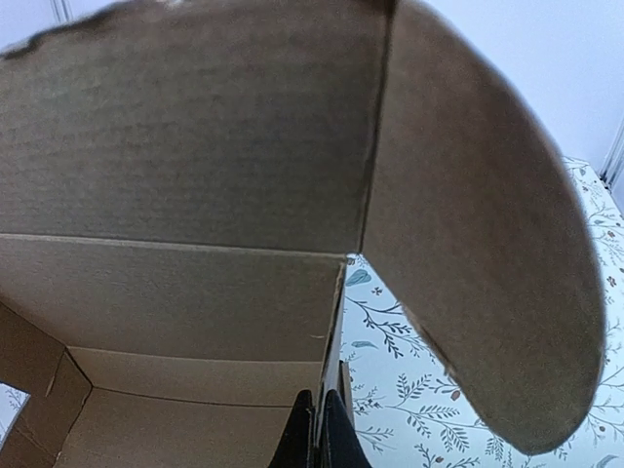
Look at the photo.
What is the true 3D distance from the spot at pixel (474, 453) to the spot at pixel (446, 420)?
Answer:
About 1.6in
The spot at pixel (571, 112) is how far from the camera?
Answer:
About 18.0in
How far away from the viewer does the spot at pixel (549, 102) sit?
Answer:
About 18.2in
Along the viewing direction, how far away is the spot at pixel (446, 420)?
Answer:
About 9.3in
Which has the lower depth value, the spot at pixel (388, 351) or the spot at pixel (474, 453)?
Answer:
The spot at pixel (474, 453)
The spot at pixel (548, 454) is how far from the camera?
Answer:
About 7.6in
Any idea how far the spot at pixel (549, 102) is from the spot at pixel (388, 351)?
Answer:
About 20.5in
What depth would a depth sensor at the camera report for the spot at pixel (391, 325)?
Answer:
About 12.2in
